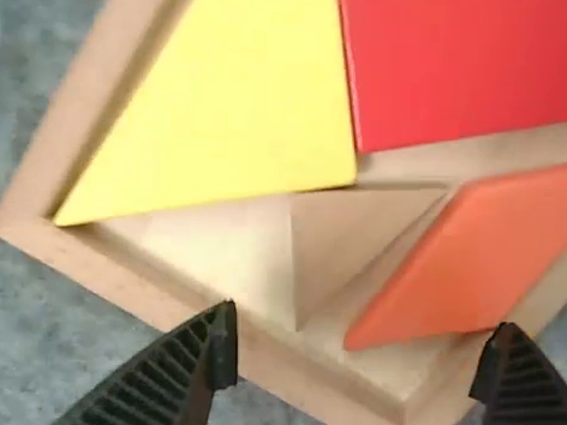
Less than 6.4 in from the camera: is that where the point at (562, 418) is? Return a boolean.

True

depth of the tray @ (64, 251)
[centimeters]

12.3 cm

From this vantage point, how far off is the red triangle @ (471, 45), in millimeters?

111 mm

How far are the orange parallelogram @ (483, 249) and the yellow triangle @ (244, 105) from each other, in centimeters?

6.2 cm

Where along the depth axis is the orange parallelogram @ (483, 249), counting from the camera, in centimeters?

12.2 cm

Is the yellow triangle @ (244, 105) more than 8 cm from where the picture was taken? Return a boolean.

True

